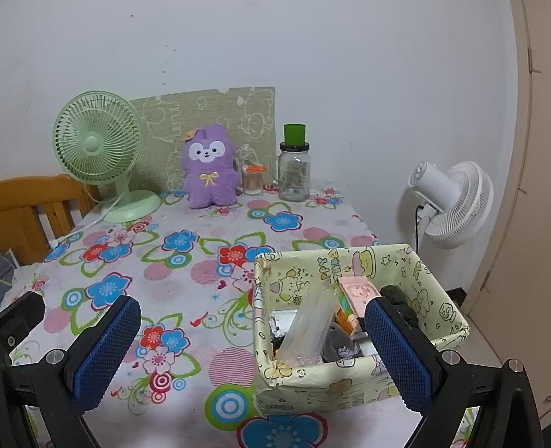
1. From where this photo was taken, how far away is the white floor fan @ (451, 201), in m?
0.686 meters from the camera.
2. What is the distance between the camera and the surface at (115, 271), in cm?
The surface at (115, 271) sits about 42.3 centimeters away.
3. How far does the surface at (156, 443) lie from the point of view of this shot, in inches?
That's 7.1 inches.
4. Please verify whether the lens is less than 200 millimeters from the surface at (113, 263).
no
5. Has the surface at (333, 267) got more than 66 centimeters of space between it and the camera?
no
